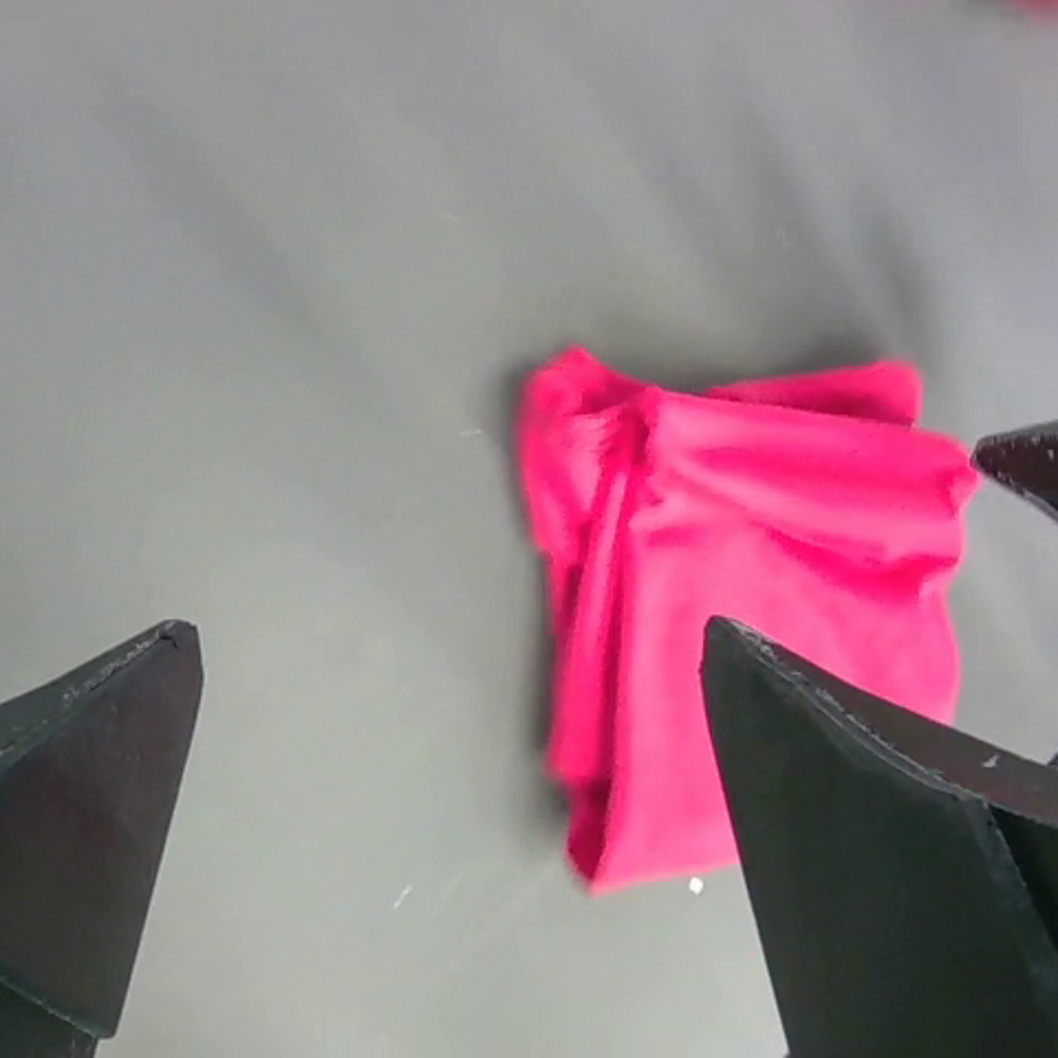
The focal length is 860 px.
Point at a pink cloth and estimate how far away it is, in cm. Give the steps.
Position in the image: (785, 505)
Edges: (552, 623), (943, 587)
Apparent size = √((943 − 552)² + (623 − 587)²) = 393 px
Actual size ≈ 16.5 cm
Depth = focal length × actual size ÷ apparent size = 860 × 16.5 ÷ 393 = 36.1 cm
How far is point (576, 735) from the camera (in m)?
0.35
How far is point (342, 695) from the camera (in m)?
0.34
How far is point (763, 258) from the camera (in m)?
0.37
